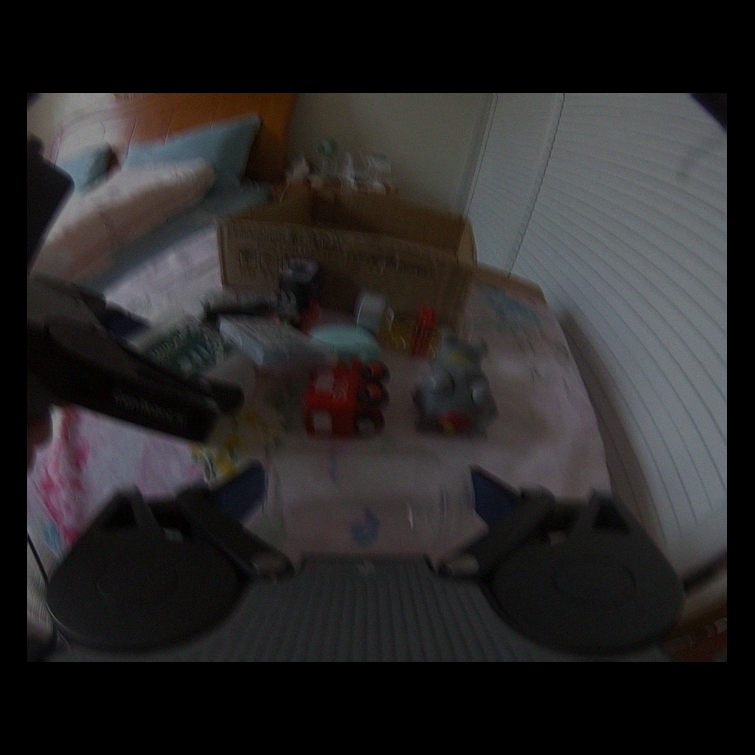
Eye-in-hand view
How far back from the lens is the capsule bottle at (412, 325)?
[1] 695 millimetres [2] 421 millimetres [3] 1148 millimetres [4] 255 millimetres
4

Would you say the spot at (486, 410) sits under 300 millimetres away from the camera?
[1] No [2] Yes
2

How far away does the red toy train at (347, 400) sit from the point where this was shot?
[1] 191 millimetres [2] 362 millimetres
1

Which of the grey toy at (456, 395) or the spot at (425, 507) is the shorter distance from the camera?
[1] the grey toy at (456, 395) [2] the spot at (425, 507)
2

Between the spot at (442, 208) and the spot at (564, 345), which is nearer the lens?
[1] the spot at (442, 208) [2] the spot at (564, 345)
2

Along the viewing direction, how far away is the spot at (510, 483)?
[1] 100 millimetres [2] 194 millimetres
2

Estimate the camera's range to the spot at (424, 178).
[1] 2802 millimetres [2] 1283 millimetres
2

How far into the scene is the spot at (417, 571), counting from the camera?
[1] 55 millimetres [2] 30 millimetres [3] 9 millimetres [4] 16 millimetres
1

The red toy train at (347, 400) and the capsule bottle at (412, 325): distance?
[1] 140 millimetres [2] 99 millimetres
2

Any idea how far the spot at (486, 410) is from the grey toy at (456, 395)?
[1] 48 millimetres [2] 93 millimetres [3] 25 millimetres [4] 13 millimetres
3

